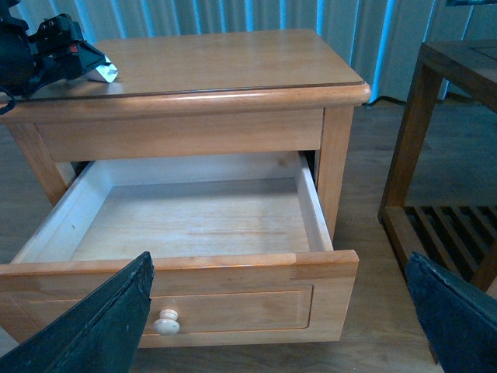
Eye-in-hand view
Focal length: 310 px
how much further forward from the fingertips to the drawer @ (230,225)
302 mm
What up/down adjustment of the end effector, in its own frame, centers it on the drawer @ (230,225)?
down: 211 mm
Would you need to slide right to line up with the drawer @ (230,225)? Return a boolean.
false
